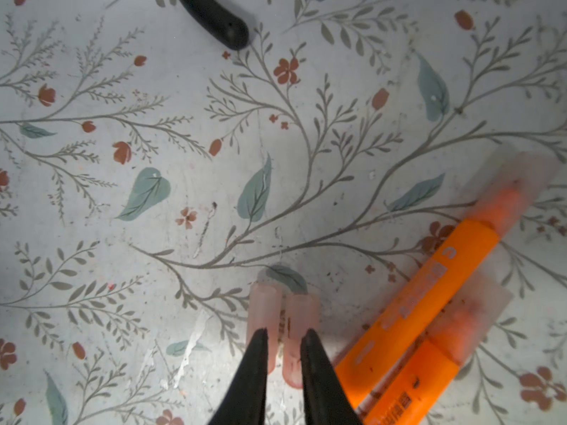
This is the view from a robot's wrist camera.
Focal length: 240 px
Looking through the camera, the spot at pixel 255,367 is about 7 centimetres away.
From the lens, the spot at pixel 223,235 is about 12 centimetres away.
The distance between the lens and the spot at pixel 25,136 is 14 centimetres.
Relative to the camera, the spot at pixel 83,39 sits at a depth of 13 centimetres.
